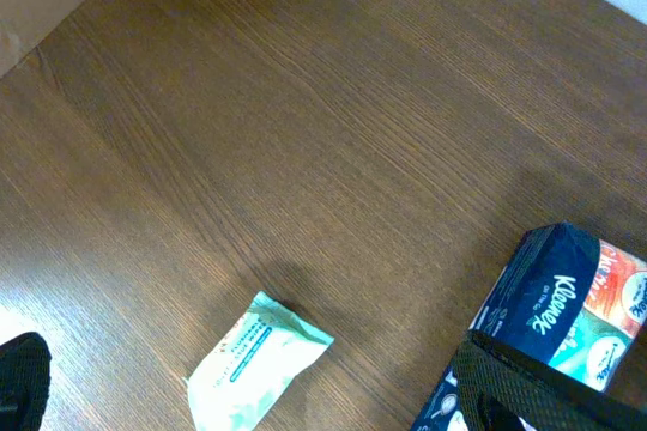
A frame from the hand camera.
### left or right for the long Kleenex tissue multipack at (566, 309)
Right.

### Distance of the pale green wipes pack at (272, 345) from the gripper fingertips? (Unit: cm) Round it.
Roughly 20 centimeters.

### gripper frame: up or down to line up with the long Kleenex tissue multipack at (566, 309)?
Down.

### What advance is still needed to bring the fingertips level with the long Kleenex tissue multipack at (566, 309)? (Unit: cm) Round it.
Roughly 13 centimeters.

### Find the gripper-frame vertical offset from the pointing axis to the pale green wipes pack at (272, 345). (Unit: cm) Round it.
Down 14 centimeters.

